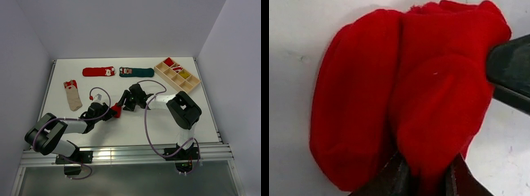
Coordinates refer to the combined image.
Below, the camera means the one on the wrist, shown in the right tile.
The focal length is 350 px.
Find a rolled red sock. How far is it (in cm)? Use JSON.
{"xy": [403, 101], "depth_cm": 12.6}
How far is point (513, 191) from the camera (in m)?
0.243
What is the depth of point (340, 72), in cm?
13.1
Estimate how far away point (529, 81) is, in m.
0.123
